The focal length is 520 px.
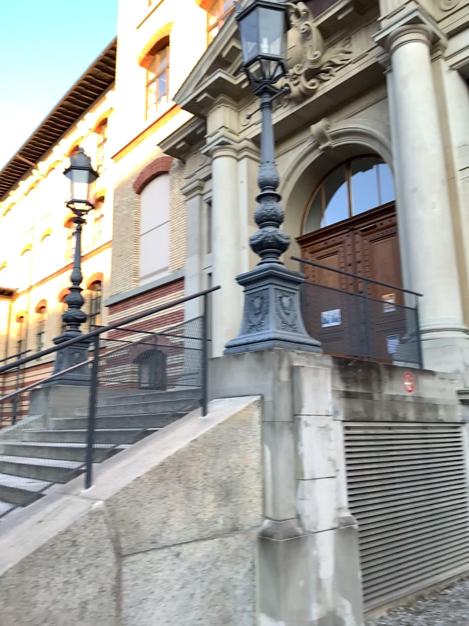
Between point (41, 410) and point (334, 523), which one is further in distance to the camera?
point (334, 523)

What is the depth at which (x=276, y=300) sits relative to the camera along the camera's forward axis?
14.7 feet

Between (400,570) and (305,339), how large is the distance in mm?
2318

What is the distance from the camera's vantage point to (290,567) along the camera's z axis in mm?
3615

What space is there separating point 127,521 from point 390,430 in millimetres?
2816

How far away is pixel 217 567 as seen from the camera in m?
3.50

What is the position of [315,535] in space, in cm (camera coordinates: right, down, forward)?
(60, 168, 380)

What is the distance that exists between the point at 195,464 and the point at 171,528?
1.40 feet

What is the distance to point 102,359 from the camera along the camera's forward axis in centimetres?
350

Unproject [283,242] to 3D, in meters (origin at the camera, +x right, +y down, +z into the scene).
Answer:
(0.46, -0.59, 4.78)

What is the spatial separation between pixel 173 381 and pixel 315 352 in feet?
3.99

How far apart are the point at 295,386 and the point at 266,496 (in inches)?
33.1

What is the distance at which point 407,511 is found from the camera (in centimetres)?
494

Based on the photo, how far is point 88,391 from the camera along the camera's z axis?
3346 millimetres

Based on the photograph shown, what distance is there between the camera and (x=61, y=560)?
2.75m

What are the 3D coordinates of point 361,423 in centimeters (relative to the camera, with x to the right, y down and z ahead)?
(114, 104, 463)

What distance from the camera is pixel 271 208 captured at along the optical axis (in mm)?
4855

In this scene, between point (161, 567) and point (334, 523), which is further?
point (334, 523)

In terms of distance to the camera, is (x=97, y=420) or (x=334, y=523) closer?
(x=97, y=420)

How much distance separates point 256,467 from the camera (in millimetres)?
3863

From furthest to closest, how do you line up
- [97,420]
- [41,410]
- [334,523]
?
[334,523], [97,420], [41,410]

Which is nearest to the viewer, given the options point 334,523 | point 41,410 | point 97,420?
point 41,410

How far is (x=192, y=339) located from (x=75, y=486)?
1431mm
